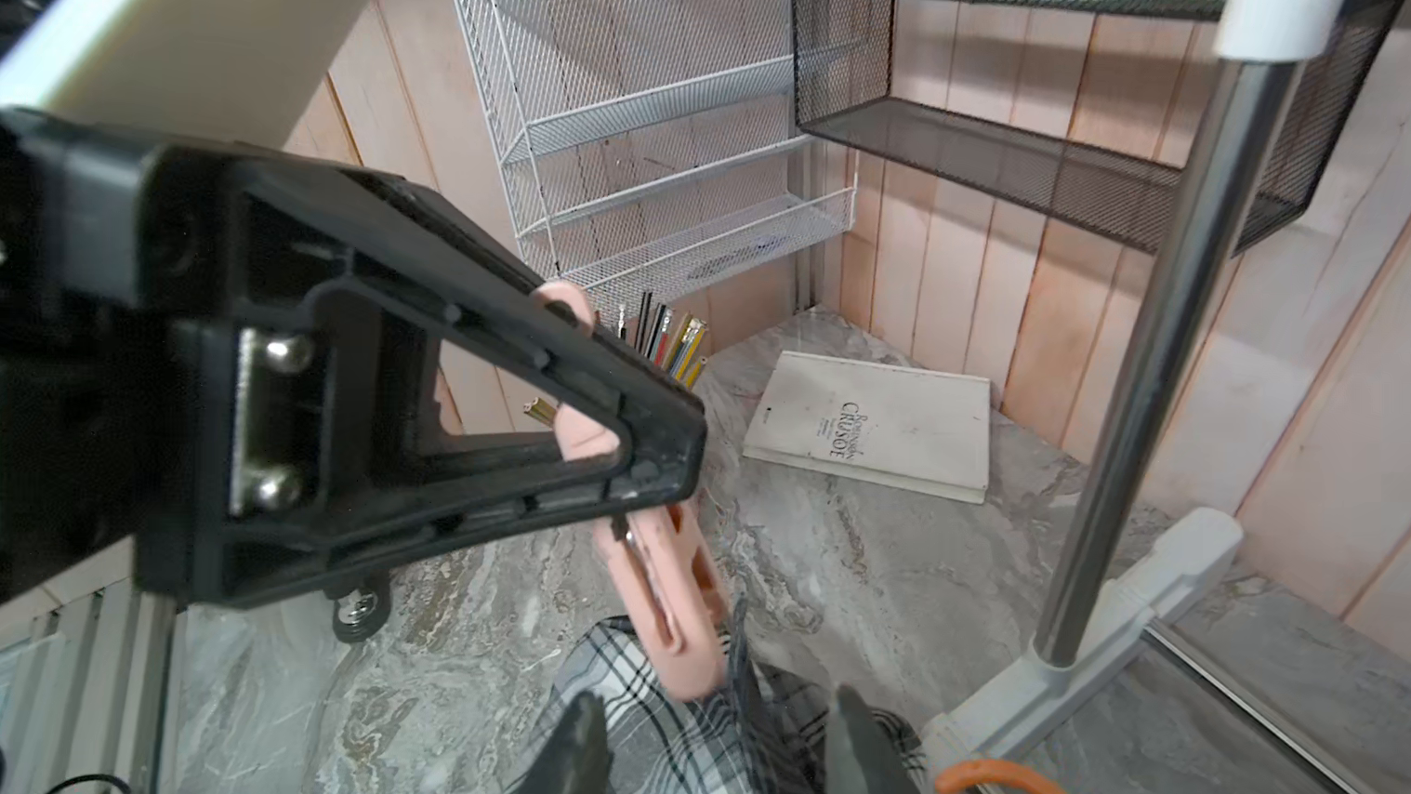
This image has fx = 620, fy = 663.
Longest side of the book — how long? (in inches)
8.8 inches
